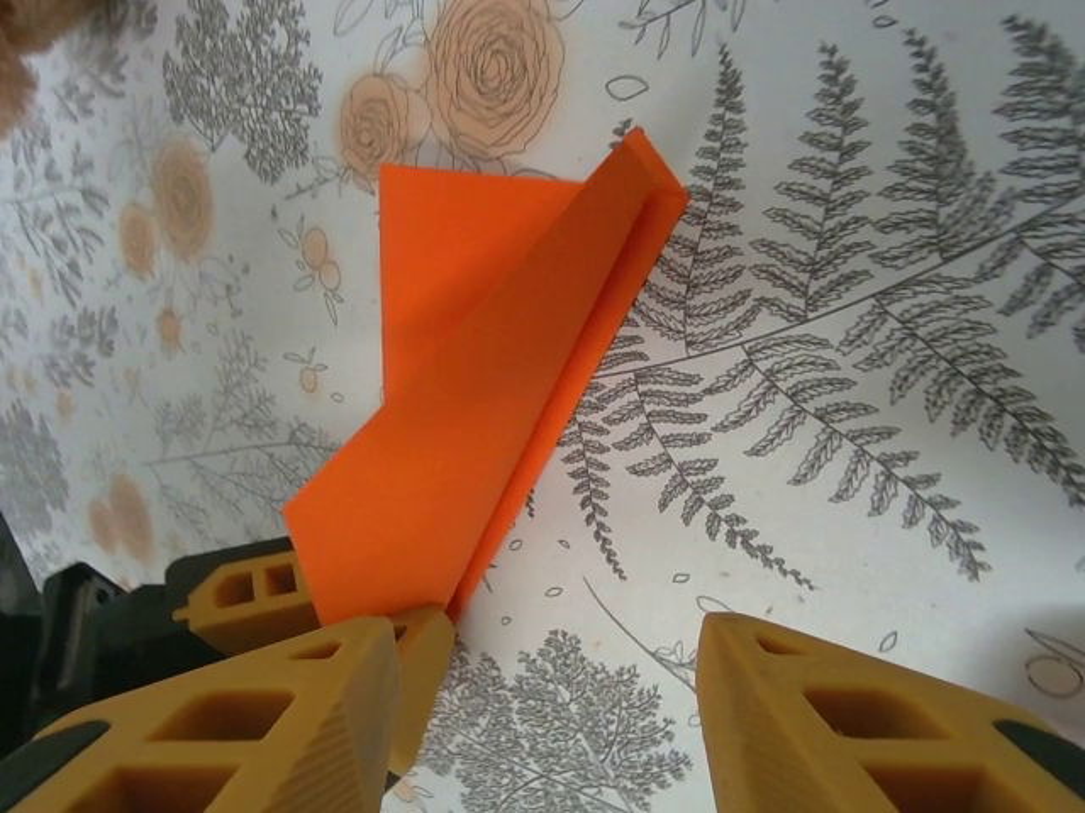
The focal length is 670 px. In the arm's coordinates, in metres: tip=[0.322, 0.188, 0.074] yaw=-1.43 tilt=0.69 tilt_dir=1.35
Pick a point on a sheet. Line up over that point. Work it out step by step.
Sheet: pixel (823, 439)
Where the gripper would land: (722, 516)
Error right in the image ≈ 0.019 m
Error up in the image ≈ 0.020 m
Image right, in the arm's axes = (cos(yaw), sin(yaw)) = (cos(-1.43), sin(-1.43)) = (0.140, -0.990)
Image up, in the arm's axes = (-sin(yaw), cos(yaw)) = (0.990, 0.140)
Move = error right × image right + error up × image up = 0.019 × (0.140, -0.990) + 0.020 × (0.990, 0.140) = (0.022, -0.016) m
New position = tip + move = (0.322, 0.188) + (0.022, -0.016) = (0.344, 0.172) m
Distance to move = √(0.022² + (-0.016)²) = 0.027 m
Lined up before moving (within 0.02 m)? 0.027 ≥ 0.02, so no
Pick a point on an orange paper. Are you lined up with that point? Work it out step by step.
Orange paper: pixel (495, 405)
Where the gripper would land: (722, 516)
Error right in the image ≈ -0.040 m
Error up in the image ≈ 0.023 m
Image right, in the arm's axes = (cos(yaw), sin(yaw)) = (cos(-1.43), sin(-1.43)) = (0.140, -0.990)
Image up, in the arm's axes = (-sin(yaw), cos(yaw)) = (0.990, 0.140)
Move = error right × image right + error up × image up = -0.040 × (0.140, -0.990) + 0.023 × (0.990, 0.140) = (0.017, 0.043) m
New position = tip + move = (0.322, 0.188) + (0.017, 0.043) = (0.339, 0.231) m
Distance to move = √(0.017² + 0.043²) = 0.046 m
Lined up (within 0.02 m)? 0.046 ≥ 0.02, so no
